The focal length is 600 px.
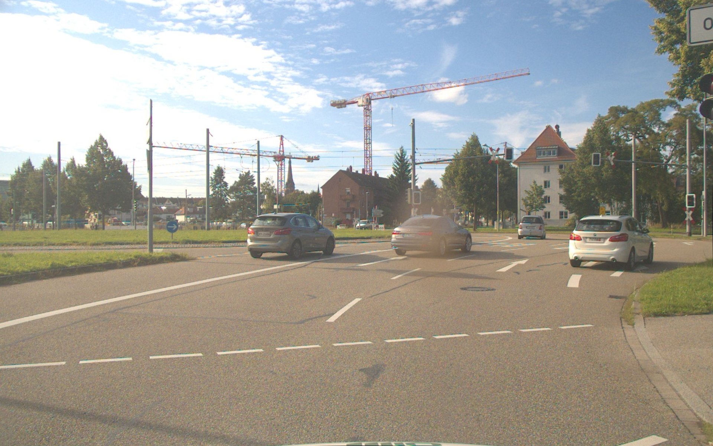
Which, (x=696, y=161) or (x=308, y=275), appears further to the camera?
(x=696, y=161)

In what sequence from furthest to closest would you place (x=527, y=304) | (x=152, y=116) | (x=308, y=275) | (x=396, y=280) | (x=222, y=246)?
(x=222, y=246), (x=152, y=116), (x=308, y=275), (x=396, y=280), (x=527, y=304)

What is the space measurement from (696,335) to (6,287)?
12.6 meters

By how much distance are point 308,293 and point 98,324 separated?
4.52m

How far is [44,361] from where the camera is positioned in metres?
6.19

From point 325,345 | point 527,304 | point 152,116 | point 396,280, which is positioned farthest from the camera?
point 152,116

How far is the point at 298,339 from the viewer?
24.6ft

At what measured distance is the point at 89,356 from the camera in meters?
6.50

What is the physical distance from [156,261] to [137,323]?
10831 mm

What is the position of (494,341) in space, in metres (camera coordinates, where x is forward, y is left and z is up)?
(7.49, -1.66, -1.45)

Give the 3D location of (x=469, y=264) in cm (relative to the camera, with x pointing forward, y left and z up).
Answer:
(1888, -338, -134)

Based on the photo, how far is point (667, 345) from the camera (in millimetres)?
7411

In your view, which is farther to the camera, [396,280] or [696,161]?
[696,161]

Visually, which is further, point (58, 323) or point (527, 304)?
point (527, 304)

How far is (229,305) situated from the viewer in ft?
33.5

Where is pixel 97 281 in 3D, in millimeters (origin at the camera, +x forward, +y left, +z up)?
(13499, 5961, -1339)

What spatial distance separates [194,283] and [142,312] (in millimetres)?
4186

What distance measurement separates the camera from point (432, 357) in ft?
21.7

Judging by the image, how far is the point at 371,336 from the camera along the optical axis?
7.69 m

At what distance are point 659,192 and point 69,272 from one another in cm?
6243

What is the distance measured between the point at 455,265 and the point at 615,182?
4651 centimetres

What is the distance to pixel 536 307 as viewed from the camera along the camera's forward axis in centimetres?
1037

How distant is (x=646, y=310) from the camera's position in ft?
31.6
